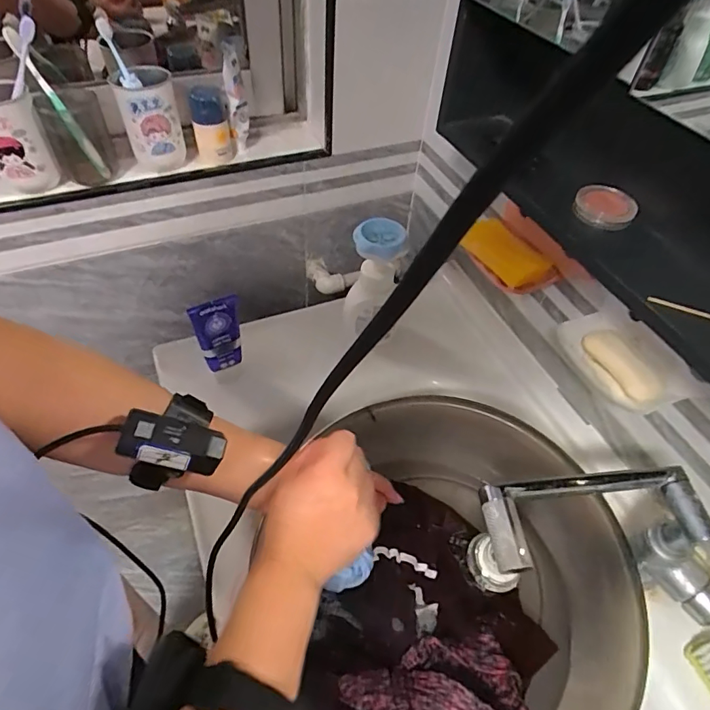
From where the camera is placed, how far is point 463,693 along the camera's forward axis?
0.452 m

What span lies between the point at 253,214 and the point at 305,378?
32.1cm

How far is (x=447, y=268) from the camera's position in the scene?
0.836 m

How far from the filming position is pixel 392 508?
58.3 centimetres

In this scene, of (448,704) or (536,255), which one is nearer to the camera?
(448,704)

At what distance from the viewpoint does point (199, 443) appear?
0.339 meters

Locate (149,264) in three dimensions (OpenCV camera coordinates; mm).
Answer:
(-337, -149, 784)

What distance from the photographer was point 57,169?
0.640 meters

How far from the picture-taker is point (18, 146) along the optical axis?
58.7 cm

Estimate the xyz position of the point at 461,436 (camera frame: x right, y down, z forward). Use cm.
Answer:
(12.7, 9.7, 57.1)

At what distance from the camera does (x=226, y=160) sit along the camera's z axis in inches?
28.76

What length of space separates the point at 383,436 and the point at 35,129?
589 millimetres

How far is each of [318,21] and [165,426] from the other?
0.606 metres

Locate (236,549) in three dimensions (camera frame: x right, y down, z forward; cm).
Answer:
(-13.0, 21.3, 52.4)

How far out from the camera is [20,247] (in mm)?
660

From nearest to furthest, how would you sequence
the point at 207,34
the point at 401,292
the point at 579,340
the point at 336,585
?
the point at 401,292, the point at 336,585, the point at 579,340, the point at 207,34

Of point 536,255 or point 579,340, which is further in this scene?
point 536,255

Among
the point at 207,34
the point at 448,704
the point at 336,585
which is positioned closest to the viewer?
the point at 336,585

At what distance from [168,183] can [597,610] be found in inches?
30.02

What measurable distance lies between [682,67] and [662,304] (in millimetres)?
963

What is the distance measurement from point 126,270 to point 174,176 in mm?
179

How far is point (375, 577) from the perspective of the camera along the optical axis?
535 millimetres

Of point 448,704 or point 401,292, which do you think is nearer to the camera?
point 401,292
